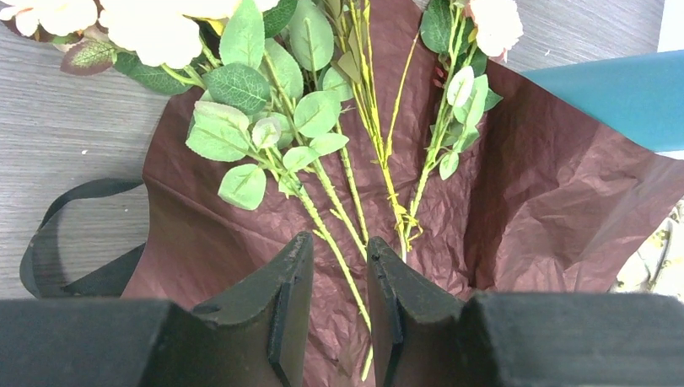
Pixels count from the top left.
1. Give me the depth of the surface at 490,101. (Unit: m) Digits only.
0.362
2. the depth at the surface at 569,146, in m? Digits only.
0.318
3. I'd like to know which is nearer the camera: the surface at 364,377 or the surface at 122,284.
surface at 122,284
4. Depth to the surface at 432,117, please. (Unit: m) Digits only.
0.381
